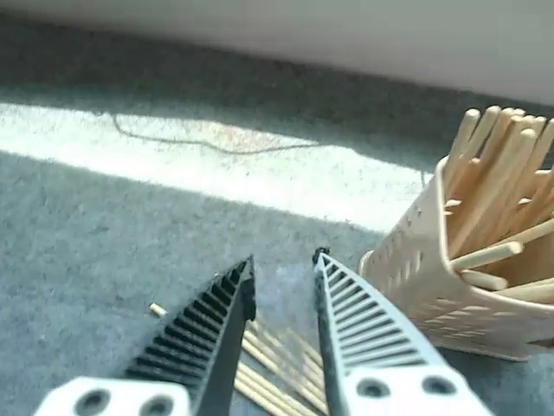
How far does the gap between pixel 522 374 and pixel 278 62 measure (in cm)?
37.7

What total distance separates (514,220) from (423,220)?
0.194 ft

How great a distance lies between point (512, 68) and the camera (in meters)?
0.409

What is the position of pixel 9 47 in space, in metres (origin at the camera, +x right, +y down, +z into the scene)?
(-0.298, -0.179, 0.435)

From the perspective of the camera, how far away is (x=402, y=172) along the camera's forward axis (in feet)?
1.264

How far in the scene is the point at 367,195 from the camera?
1.216ft

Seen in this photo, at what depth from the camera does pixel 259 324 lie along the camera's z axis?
311 mm

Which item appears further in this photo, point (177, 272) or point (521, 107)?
point (521, 107)

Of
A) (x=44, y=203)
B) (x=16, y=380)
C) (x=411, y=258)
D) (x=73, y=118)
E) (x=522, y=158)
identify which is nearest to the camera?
(x=522, y=158)

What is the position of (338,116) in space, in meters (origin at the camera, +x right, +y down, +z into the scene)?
(0.064, -0.096, 0.413)

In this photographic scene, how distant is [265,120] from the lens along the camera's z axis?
15.97 inches

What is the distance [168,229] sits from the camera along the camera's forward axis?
0.344 meters

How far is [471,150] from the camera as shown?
0.194 meters

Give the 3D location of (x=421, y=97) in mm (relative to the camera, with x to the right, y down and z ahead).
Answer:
(158, -121, 432)

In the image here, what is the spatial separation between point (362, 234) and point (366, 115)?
13.9 centimetres

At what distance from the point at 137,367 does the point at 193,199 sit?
280 mm

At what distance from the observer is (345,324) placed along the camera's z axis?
95mm

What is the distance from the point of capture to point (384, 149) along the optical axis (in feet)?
1.300

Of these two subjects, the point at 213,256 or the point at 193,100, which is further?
the point at 193,100

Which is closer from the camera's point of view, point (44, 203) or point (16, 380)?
point (16, 380)

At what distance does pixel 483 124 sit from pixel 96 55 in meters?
0.409

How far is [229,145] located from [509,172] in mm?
258

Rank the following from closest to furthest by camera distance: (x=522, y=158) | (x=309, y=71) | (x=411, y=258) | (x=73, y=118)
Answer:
(x=522, y=158)
(x=411, y=258)
(x=73, y=118)
(x=309, y=71)
